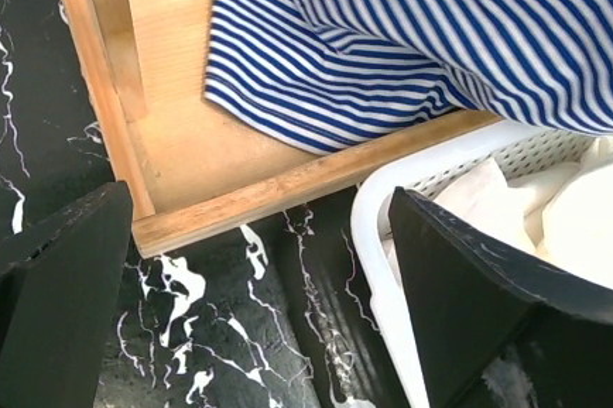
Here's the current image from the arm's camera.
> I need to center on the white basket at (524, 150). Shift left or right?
right
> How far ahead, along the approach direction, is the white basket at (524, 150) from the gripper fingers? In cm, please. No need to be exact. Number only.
13
